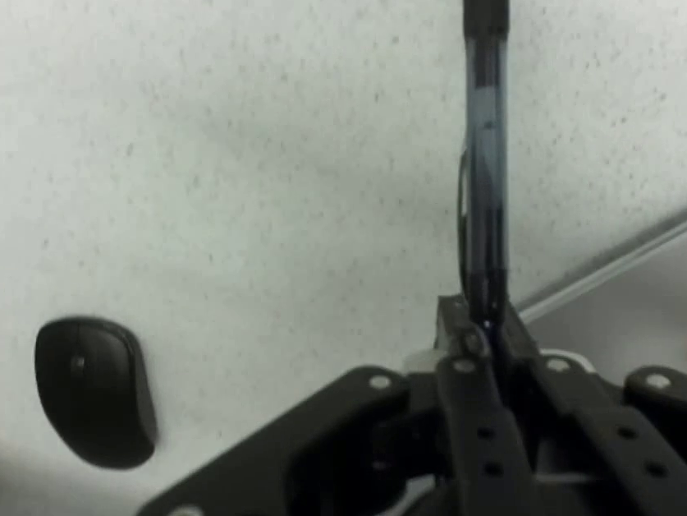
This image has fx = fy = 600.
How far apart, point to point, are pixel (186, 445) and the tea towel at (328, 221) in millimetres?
Not in view
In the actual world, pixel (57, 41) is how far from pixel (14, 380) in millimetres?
231
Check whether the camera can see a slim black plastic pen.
Yes
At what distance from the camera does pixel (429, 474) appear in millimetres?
126
